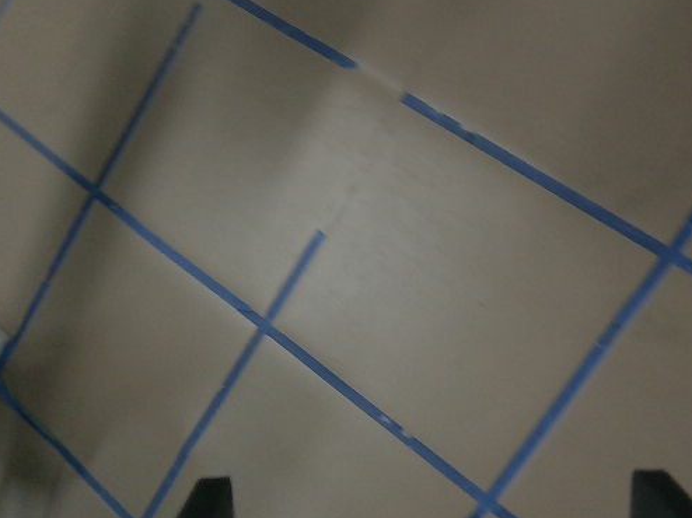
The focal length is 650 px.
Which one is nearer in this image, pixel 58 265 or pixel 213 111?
pixel 213 111

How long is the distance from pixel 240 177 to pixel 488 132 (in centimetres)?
23.5

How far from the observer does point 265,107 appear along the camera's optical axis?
60.7 centimetres

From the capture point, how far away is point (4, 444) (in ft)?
2.375

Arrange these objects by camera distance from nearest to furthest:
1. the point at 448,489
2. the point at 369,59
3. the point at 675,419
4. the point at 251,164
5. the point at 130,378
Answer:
1. the point at 675,419
2. the point at 448,489
3. the point at 369,59
4. the point at 251,164
5. the point at 130,378

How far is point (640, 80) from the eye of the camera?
0.479 meters

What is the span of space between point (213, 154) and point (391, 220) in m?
0.192

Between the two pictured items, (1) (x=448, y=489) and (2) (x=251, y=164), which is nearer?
(1) (x=448, y=489)

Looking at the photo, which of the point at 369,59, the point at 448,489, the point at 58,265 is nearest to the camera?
the point at 448,489

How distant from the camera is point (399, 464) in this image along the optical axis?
54.7 cm

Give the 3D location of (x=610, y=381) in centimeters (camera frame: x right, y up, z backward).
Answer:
(19.9, -9.3, -48.3)

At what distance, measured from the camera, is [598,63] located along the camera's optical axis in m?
0.491

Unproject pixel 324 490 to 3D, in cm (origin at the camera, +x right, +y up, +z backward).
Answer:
(-1.9, -20.3, -57.4)

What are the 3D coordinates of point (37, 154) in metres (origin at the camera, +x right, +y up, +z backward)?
(-0.332, 0.113, -0.719)

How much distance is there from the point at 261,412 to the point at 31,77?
447 mm

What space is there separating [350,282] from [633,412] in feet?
0.814

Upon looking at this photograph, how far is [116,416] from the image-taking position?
665 mm

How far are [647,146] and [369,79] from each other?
23.6cm

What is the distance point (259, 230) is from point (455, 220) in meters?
0.185

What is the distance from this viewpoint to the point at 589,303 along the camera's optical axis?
490mm

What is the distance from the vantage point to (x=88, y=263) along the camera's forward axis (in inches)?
26.97

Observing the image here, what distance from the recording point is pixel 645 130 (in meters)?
0.477

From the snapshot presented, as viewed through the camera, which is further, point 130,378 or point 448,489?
point 130,378
